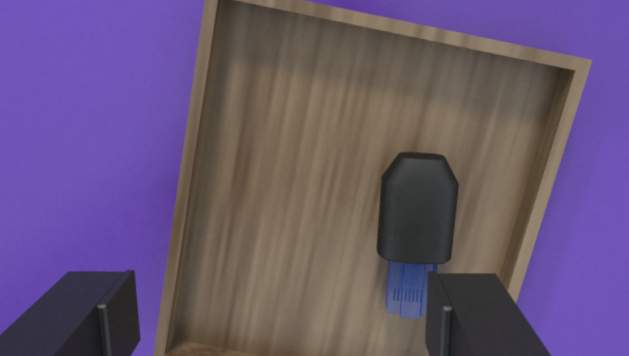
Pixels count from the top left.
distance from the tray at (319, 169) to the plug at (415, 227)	2.9cm
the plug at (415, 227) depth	13.9cm
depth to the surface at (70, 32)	14.8cm
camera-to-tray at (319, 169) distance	15.0cm
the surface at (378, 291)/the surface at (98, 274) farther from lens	the surface at (378, 291)
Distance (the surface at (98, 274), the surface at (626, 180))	12.9cm
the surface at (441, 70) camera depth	14.3cm
